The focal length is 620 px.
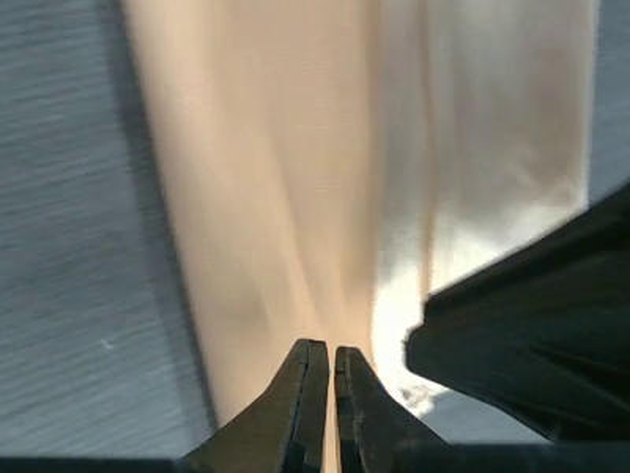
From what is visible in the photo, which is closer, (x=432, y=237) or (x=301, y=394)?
(x=301, y=394)

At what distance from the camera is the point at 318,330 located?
200 mm

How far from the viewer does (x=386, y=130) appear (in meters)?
0.193

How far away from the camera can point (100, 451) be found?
0.182 m

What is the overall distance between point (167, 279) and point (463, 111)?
10.9cm

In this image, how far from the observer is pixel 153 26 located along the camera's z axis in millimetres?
157

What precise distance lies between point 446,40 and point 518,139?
0.048 meters

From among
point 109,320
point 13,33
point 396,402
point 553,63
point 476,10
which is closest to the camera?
point 396,402

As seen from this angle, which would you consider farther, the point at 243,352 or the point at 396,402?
the point at 243,352

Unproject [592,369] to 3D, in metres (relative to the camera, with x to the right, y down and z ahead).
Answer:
(0.066, 0.031, 0.141)

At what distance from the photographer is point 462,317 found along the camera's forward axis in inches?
6.29

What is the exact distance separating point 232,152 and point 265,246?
0.096ft

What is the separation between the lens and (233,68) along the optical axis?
0.551 feet

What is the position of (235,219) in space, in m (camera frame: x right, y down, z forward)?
(-0.023, -0.004, 0.179)

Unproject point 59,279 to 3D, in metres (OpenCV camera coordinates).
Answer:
(-0.067, 0.011, 0.163)

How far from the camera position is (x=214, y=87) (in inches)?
6.58

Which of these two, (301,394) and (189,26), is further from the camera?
(189,26)

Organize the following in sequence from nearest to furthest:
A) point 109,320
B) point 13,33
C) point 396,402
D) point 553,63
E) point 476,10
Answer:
point 396,402, point 13,33, point 109,320, point 476,10, point 553,63

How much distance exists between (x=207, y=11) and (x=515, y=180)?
0.402 ft

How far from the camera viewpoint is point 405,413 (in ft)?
0.315

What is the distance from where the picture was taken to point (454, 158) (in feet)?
0.681

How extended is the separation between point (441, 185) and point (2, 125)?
130mm

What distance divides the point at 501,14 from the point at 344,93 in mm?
62
